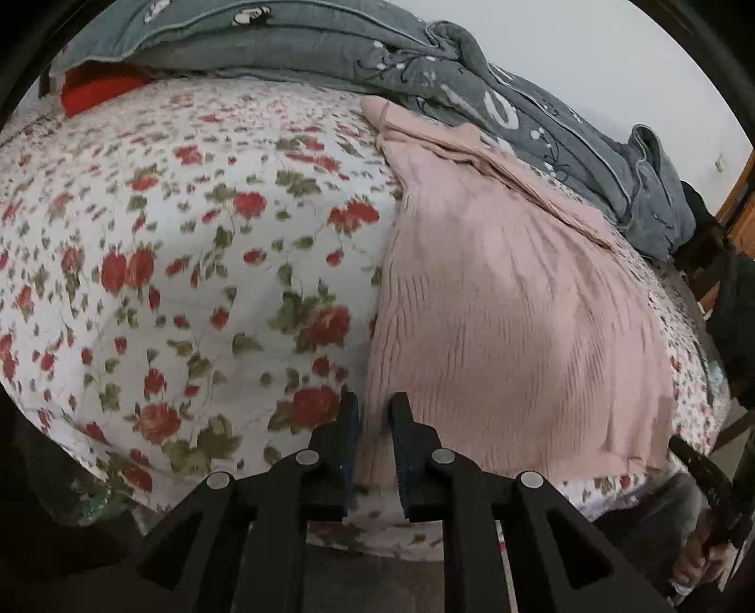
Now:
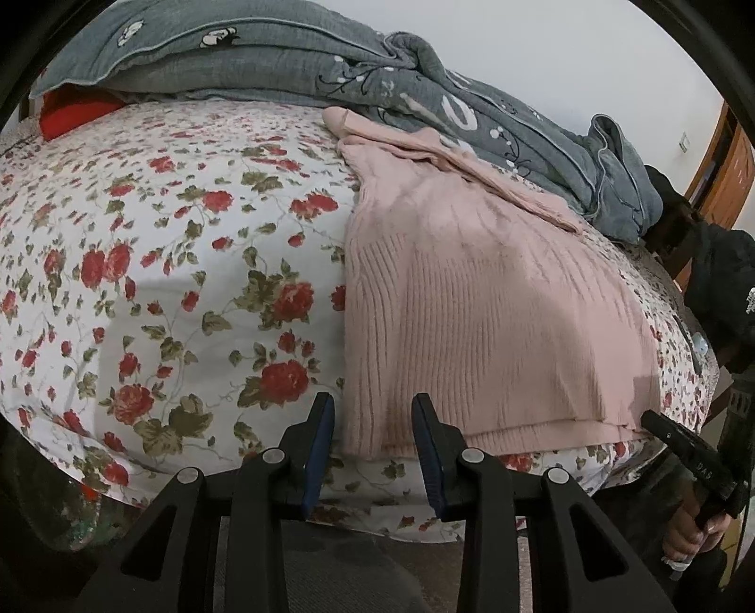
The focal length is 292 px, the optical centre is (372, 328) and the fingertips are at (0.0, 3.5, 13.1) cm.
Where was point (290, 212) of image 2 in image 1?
[328, 224]
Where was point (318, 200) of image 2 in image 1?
[358, 209]
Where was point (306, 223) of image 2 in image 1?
[346, 237]
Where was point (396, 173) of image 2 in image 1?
[438, 178]
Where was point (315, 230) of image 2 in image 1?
[355, 246]
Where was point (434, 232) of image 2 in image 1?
[474, 251]
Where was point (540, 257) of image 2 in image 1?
[575, 280]
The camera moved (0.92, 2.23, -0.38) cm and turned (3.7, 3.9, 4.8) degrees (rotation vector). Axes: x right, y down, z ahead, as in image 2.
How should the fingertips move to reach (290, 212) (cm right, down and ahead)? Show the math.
Match in image 1: (328, 224)
Lens distortion: too large to triangulate
Depth ≈ 15.1 cm
Right of the camera ≈ -4.7 cm
Down from the camera ≈ -6.5 cm
Offset = (right, down, depth) − fingertips = (-4.7, -6.5, 15.1) − (0.0, 3.5, 13.1) = (-4.7, -10.0, 2.0) cm
Between the fingers? no
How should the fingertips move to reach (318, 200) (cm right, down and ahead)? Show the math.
Match in image 1: (358, 209)
Lens distortion: too large to triangulate
Depth ≈ 16.8 cm
Right of the camera ≈ -3.4 cm
Down from the camera ≈ -8.0 cm
Offset = (right, down, depth) − fingertips = (-3.4, -8.0, 16.8) − (0.0, 3.5, 13.1) = (-3.4, -11.5, 3.7) cm
Between the fingers? no
